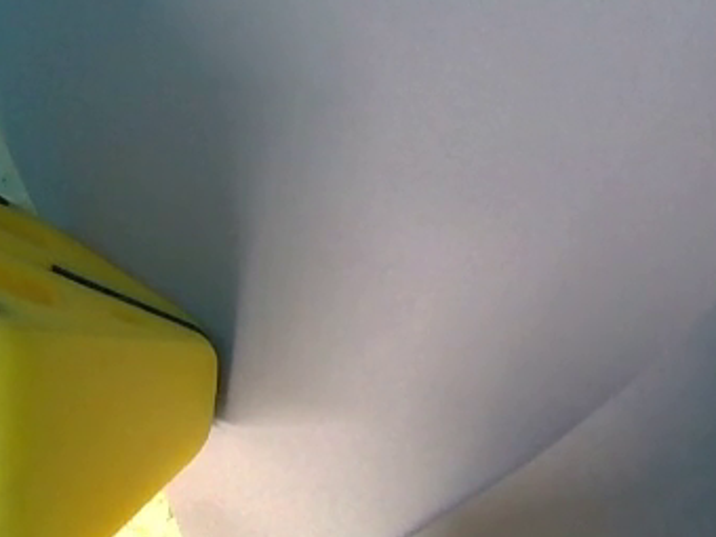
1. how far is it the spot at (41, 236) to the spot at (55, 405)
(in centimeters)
3.9 cm
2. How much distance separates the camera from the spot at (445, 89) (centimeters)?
8.8 cm
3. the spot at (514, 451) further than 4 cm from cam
yes
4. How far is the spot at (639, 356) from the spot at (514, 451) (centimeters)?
1.7 cm
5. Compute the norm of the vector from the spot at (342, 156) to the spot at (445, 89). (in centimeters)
1.5 cm
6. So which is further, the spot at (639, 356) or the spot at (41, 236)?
the spot at (41, 236)
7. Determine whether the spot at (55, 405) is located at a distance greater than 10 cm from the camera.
no
